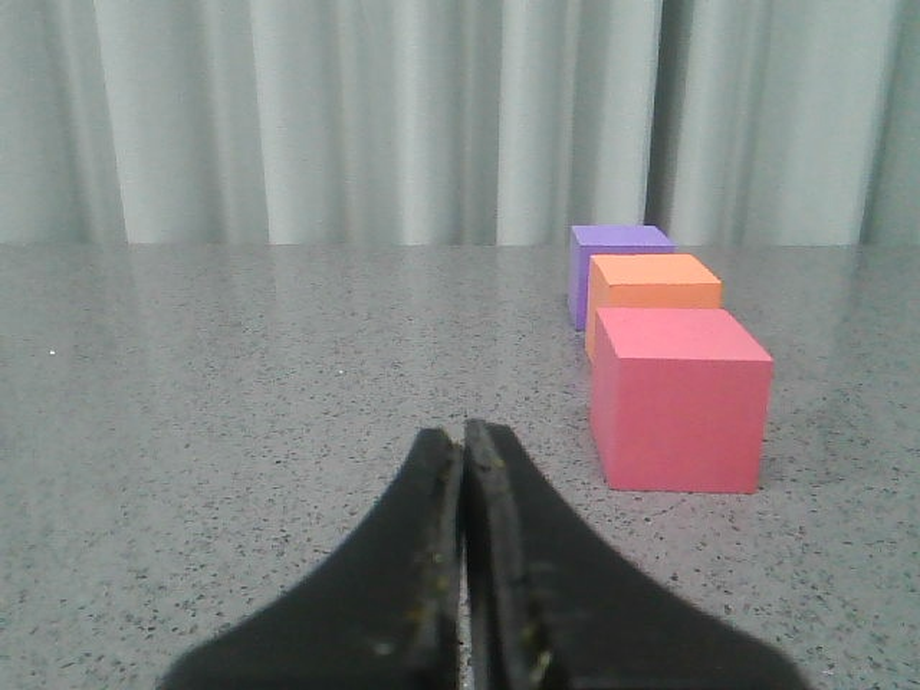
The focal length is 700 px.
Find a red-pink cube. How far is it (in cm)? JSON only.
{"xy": [682, 377], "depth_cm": 27.5}
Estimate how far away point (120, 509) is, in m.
0.283
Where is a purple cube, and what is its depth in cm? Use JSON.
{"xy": [590, 237], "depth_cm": 47.4}
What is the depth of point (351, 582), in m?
0.072
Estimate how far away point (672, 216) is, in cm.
70.8
